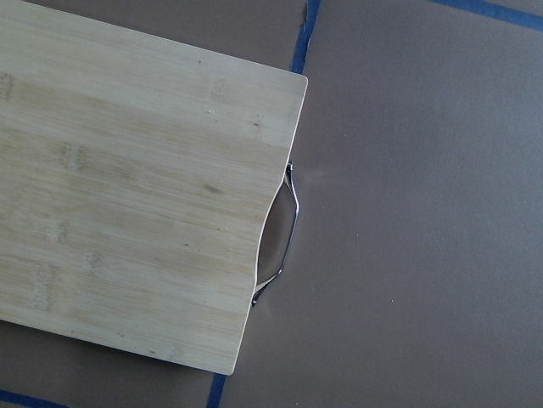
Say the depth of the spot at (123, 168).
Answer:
The camera sees the spot at (123, 168) at a depth of 29.6 centimeters.
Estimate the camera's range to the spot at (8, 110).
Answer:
Seen from the camera, the spot at (8, 110) lies at a depth of 29.0 centimeters.
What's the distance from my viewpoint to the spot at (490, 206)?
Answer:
The range from the camera to the spot at (490, 206) is 31.5 centimeters.
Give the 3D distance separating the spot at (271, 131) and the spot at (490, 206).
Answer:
In the real scene, the spot at (271, 131) and the spot at (490, 206) are separated by 18.7 centimeters, point to point.
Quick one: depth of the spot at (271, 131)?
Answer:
The spot at (271, 131) lies at roughly 29.6 centimeters from the camera.
